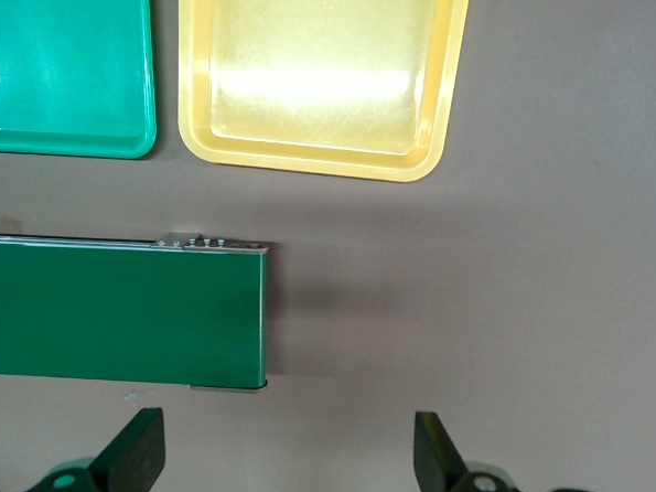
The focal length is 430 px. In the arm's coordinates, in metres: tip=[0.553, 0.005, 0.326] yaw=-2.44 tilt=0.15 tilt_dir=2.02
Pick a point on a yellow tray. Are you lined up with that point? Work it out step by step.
Yellow tray: pixel (332, 87)
Spot straight below the gripper: (319, 244)
Error right in the image ≈ 0.015 m
Error up in the image ≈ 0.165 m
Image right, in the arm's axes = (cos(yaw), sin(yaw)) = (cos(-2.44), sin(-2.44)) = (-0.764, -0.645)
Image up, in the arm's axes = (-sin(yaw), cos(yaw)) = (0.645, -0.764)
Move = error right × image right + error up × image up = 0.015 × (-0.764, -0.645) + 0.165 × (0.645, -0.764) = (0.095, -0.136) m
Goal = tip + move = (0.553, 0.005) + (0.095, -0.136) = (0.648, -0.131) m
Distance to move = √(0.095² + (-0.136)²) = 0.166 m
Lined up (within 0.02 m)? 0.166 ≥ 0.02, so no
